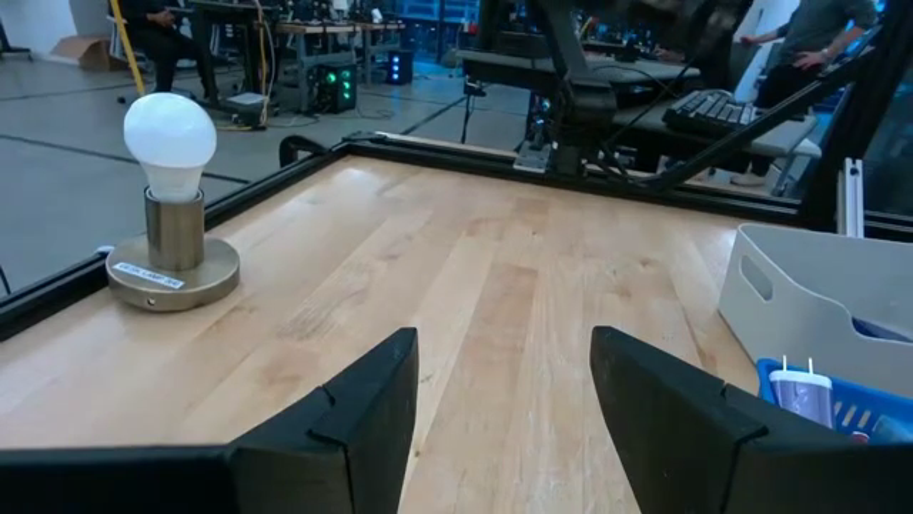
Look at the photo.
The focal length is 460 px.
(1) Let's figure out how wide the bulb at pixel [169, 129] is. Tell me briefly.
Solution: Probably around 5.6 cm.
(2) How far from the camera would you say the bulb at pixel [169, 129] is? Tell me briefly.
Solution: Approximately 32.1 cm.
